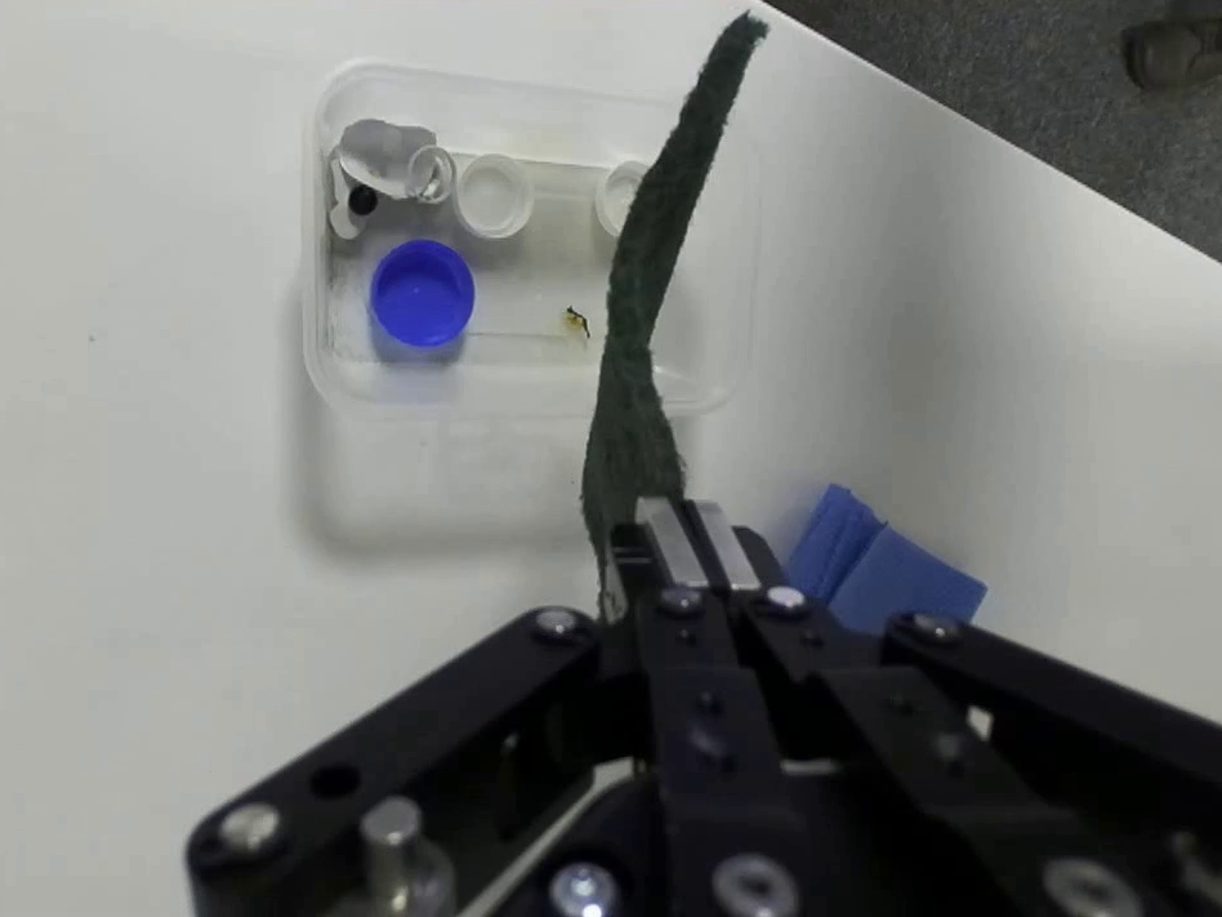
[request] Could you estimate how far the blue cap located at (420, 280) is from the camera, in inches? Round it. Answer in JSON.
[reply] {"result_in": 14}
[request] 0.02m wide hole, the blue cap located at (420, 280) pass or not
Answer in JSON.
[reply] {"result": false}
